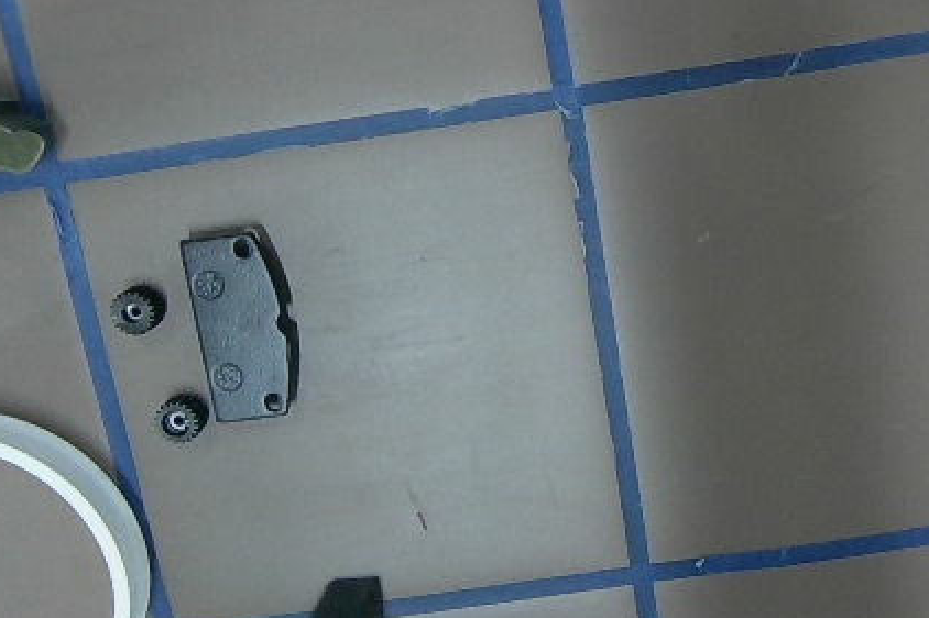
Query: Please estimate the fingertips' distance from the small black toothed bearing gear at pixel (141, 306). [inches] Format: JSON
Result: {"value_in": 15.2}
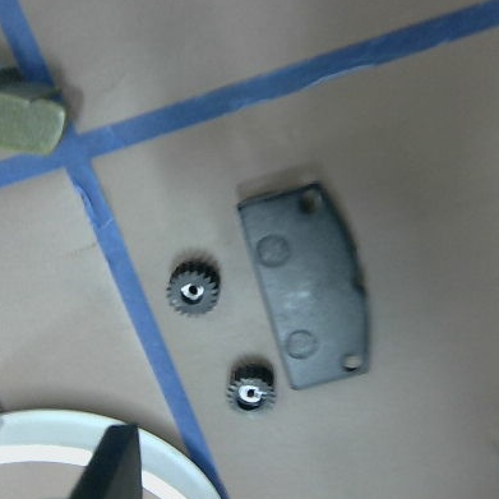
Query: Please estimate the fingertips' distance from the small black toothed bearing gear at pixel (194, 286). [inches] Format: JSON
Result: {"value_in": 4.0}
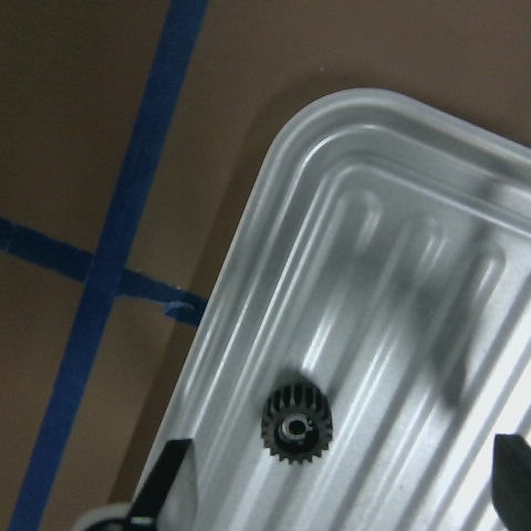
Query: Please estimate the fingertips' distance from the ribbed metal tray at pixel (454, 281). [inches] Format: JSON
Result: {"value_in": 2.5}
